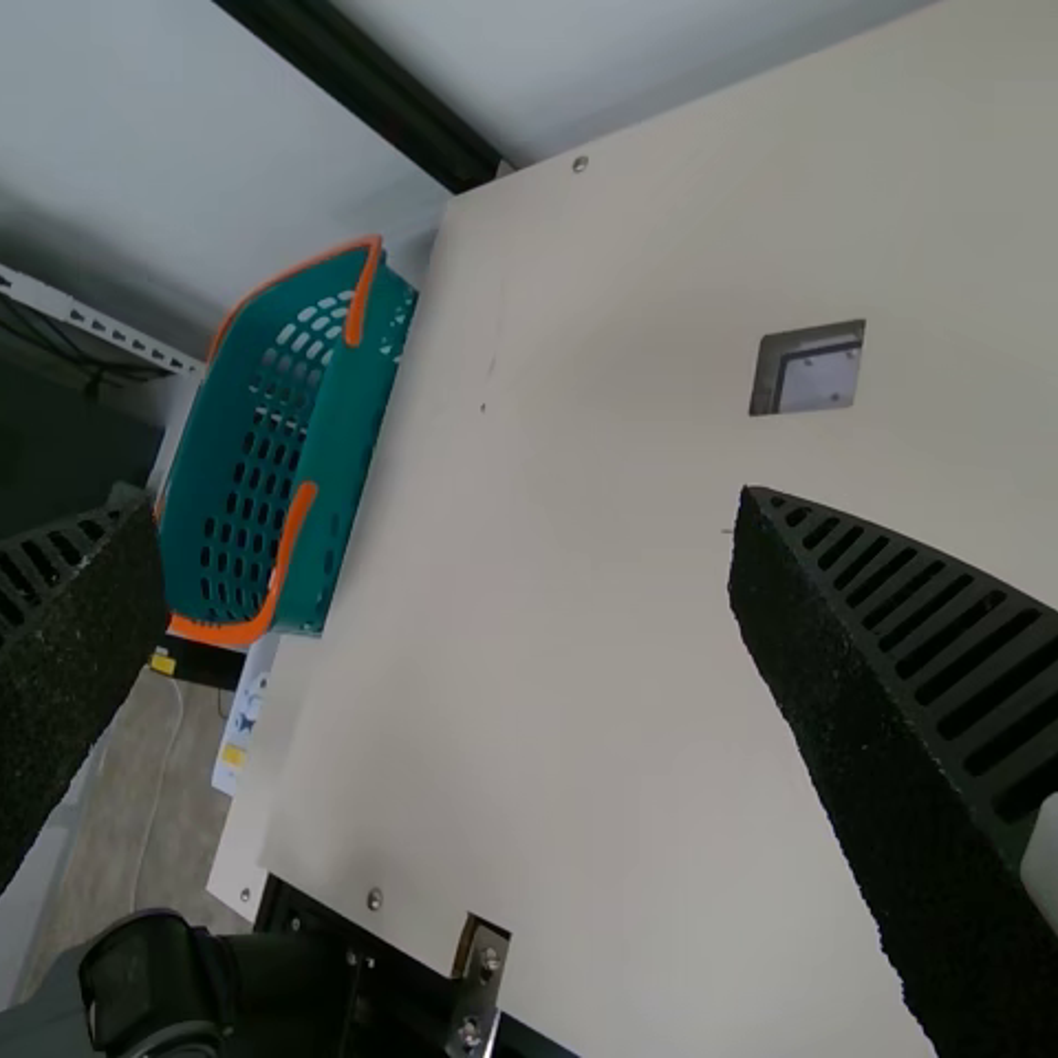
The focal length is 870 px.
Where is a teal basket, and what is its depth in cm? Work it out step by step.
Position in the image: (267, 474)
Opposite edges: (220, 644), (331, 252)
Apparent size = √((331 − 220)² + (644 − 252)²) = 407 px
True size ≈ 39.5 cm
Depth = focal length × true size ÷ apparent size = 870 × 39.5 ÷ 407 = 84.4 cm
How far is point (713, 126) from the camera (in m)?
0.587
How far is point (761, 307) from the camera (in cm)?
51.0
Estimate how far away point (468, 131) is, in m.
0.762
